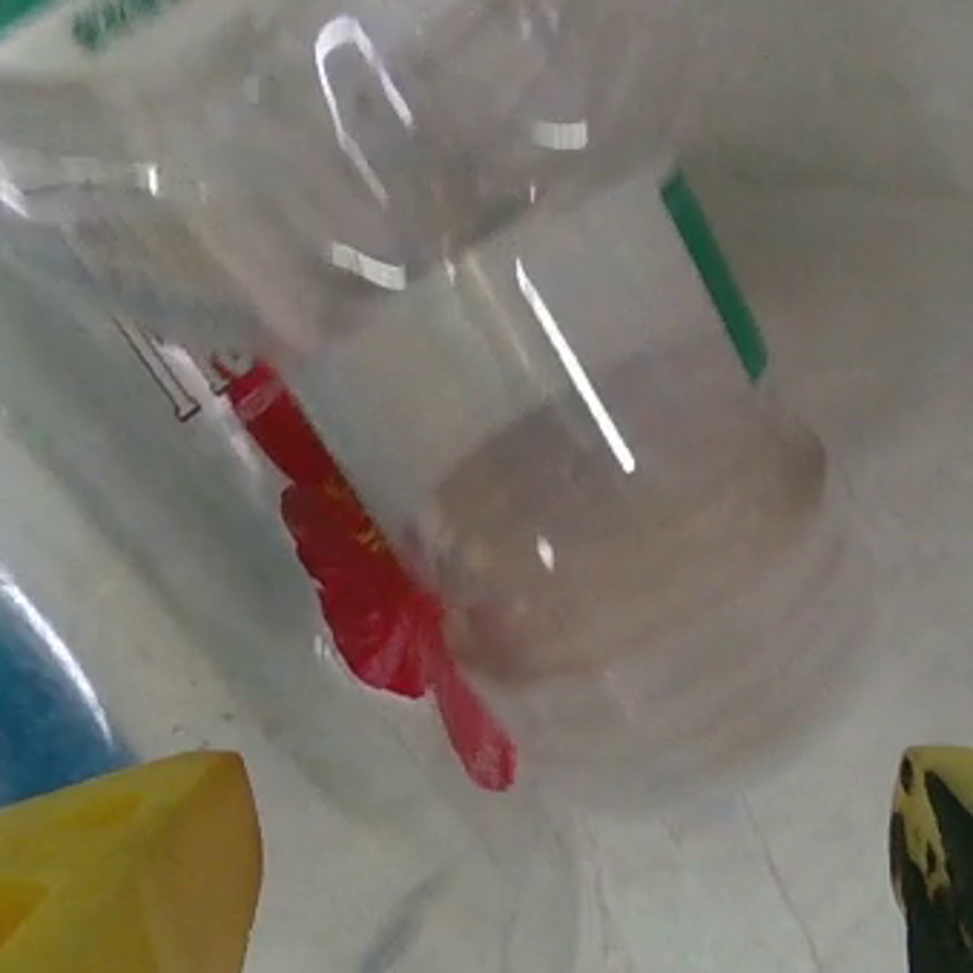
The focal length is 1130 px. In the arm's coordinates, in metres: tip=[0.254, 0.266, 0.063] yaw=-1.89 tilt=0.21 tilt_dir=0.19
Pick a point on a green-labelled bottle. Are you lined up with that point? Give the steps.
Green-labelled bottle: pixel (506, 265)
Going straight down, the gripper lands at: (574, 779)
Gap right in the image ≈ -0.004 m
Gap up in the image ≈ 0.044 m
Image right, in the arm's axes = (cos(yaw), sin(yaw)) = (cos(-1.89), sin(-1.89)) = (-0.314, -0.949)
Image up, in the arm's axes = (-sin(yaw), cos(yaw)) = (0.949, -0.314)
Move = gap right · image right + gap up · image up = -0.004 · (-0.314, -0.949) + 0.044 · (0.949, -0.314) = (0.043, -0.010) m
New position = tip + move = (0.254, 0.266) + (0.043, -0.010) = (0.297, 0.256) m
Distance to move = √(0.043² + (-0.010)²) = 0.044 m
Lined up (within 0.02 m)? 0.044 ≥ 0.02, so no
